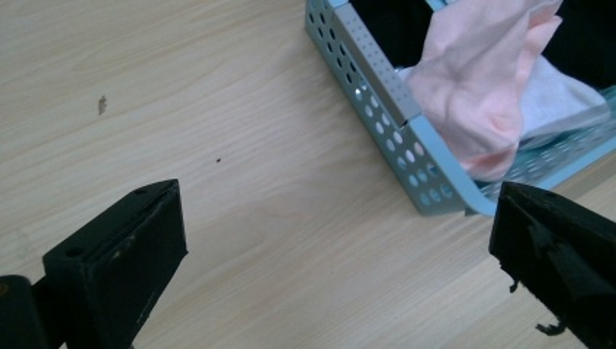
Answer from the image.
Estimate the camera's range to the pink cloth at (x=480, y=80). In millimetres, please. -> 222 mm
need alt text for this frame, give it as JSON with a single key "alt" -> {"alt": "Wrist camera view of a blue perforated basket holding pink and white fabric, with black gripper fingers at the lower edges"}
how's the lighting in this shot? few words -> Dim and fairly soft
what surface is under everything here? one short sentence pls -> It's a light wood-grain surface with a few small dark marks on it.
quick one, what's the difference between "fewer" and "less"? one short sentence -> "Fewer" is normally used for things you can count, and "less" for amounts you can't.
